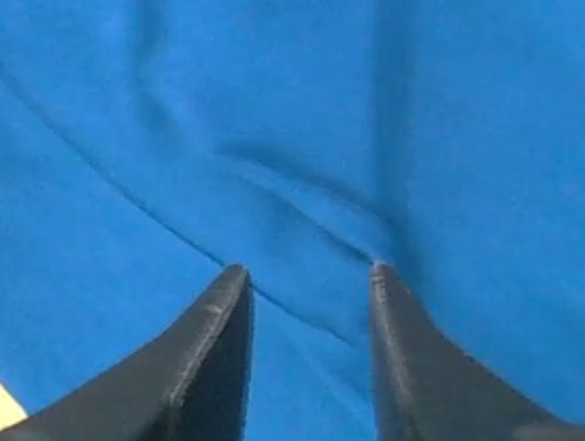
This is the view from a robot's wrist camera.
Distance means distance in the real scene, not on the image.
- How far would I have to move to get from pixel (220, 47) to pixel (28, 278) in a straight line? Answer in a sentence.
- A straight line from pixel (220, 47) to pixel (28, 278) would be 4.2 inches long.
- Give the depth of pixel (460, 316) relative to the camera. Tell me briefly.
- Pixel (460, 316) has a depth from the camera of 9.2 inches.
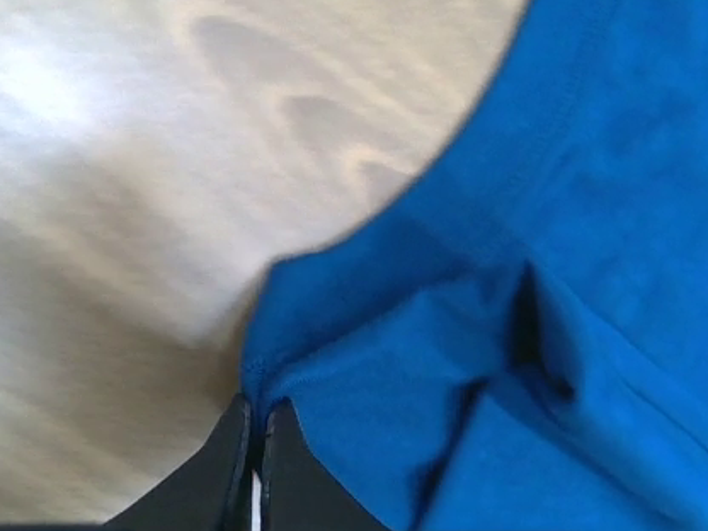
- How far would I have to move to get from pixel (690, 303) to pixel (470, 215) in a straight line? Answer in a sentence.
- A straight line from pixel (690, 303) to pixel (470, 215) would be 3.3 inches long.
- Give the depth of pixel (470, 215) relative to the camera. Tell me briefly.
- Pixel (470, 215) has a depth from the camera of 7.0 inches.
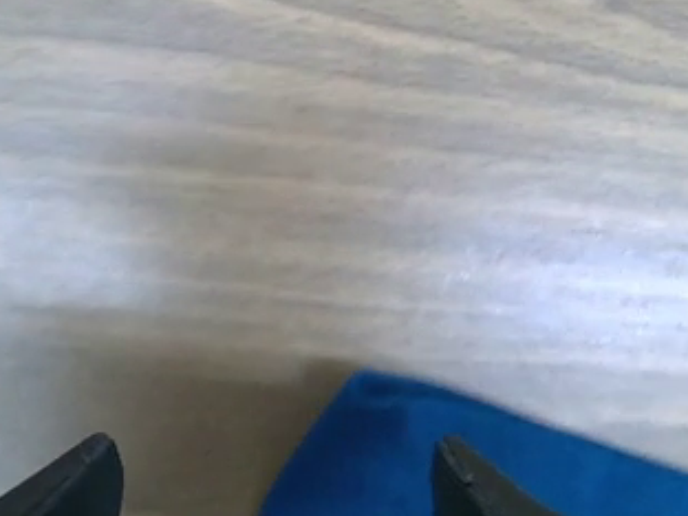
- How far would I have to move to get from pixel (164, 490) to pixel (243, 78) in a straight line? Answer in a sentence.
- A straight line from pixel (164, 490) to pixel (243, 78) would be 3.2 inches long.
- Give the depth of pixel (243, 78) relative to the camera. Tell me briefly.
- Pixel (243, 78) has a depth from the camera of 6.6 inches.
